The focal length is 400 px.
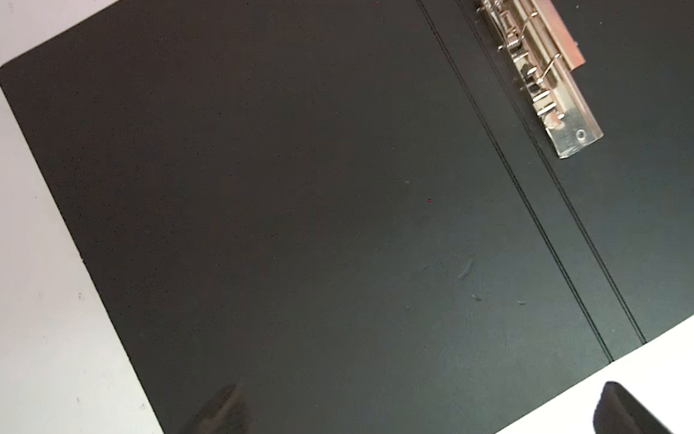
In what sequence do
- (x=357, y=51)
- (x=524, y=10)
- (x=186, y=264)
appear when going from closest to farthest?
(x=524, y=10), (x=357, y=51), (x=186, y=264)

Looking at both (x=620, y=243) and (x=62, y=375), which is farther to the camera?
(x=62, y=375)

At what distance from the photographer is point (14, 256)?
271 millimetres

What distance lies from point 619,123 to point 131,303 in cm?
29.5

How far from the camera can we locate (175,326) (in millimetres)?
252

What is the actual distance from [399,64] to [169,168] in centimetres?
14.5

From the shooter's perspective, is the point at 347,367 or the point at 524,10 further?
the point at 347,367

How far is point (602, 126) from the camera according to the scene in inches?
8.02

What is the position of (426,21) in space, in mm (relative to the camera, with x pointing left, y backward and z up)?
(-47, -222, 107)

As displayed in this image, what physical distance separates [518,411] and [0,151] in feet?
1.085

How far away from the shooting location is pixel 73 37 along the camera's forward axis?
0.863ft

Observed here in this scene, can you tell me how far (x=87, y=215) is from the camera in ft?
0.859

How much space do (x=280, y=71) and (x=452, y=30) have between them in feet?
0.338

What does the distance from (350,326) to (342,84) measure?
0.424ft

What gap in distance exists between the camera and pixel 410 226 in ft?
0.740

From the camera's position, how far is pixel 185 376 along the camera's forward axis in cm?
25.2

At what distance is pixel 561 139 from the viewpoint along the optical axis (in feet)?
0.683

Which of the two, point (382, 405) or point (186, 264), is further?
point (186, 264)

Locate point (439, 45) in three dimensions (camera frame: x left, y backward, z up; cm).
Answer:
(-5.5, -22.1, 9.3)

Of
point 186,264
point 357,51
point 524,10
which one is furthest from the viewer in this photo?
point 186,264

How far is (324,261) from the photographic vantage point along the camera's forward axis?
0.235 meters

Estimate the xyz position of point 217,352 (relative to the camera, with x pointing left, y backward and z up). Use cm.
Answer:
(7.0, -24.8, -7.0)

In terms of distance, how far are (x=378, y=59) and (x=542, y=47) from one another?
0.301 ft
